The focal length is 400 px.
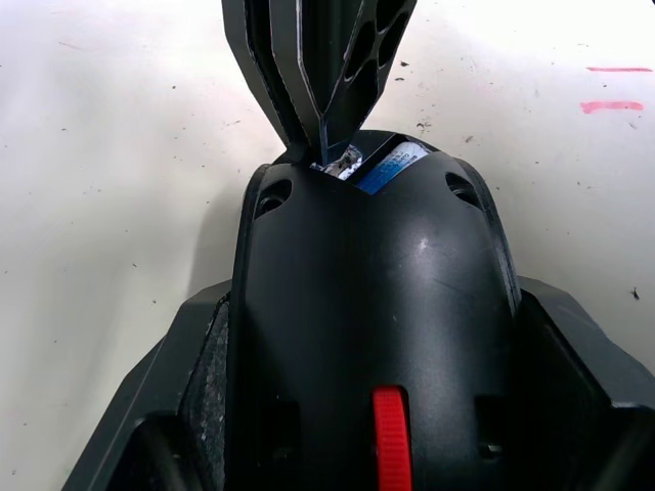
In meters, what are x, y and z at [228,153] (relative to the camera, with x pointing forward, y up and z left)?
(0.131, 0.030, 0.032)

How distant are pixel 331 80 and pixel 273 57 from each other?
12mm

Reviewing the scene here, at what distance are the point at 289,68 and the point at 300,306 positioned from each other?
1.71 inches

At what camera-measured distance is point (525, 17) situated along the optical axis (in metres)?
0.166

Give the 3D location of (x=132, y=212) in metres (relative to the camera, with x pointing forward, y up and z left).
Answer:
(0.121, 0.011, 0.059)

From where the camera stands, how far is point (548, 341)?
6.9 cm

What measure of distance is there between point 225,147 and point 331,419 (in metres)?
0.096

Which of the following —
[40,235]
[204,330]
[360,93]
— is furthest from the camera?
[40,235]

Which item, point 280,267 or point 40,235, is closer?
point 280,267

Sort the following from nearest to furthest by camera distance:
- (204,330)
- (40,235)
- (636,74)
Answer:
(204,330) → (40,235) → (636,74)

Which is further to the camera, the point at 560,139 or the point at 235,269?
the point at 560,139

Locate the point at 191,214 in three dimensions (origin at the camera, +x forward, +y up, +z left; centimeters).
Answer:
(12.0, 1.0, 4.0)

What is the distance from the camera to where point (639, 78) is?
0.477 ft

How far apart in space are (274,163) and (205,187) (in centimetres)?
3.5

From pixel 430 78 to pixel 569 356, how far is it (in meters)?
0.117

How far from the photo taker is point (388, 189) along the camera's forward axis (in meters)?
0.087

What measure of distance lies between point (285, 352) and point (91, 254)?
75 millimetres

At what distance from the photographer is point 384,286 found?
0.077 meters

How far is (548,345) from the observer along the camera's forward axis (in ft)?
0.226

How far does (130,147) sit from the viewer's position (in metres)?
0.134

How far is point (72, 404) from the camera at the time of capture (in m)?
0.093

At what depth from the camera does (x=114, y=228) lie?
0.389ft
